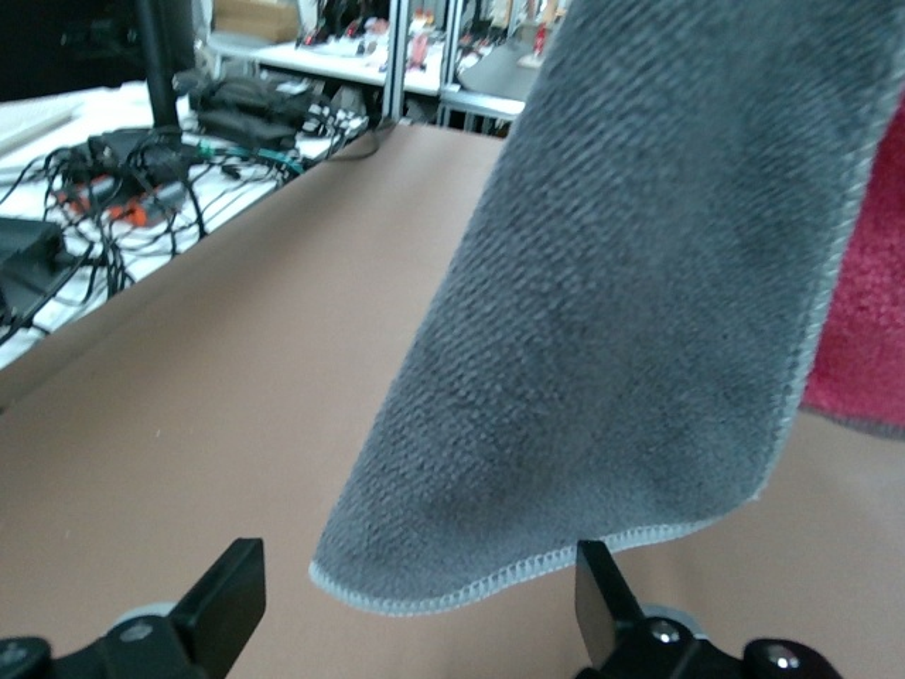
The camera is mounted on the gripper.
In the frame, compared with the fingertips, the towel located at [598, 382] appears higher.
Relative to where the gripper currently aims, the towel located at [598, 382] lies 4.9 centimeters to the right and 5.3 centimeters up.
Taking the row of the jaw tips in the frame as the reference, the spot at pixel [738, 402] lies above it.
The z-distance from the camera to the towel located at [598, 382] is 15.1 centimeters.
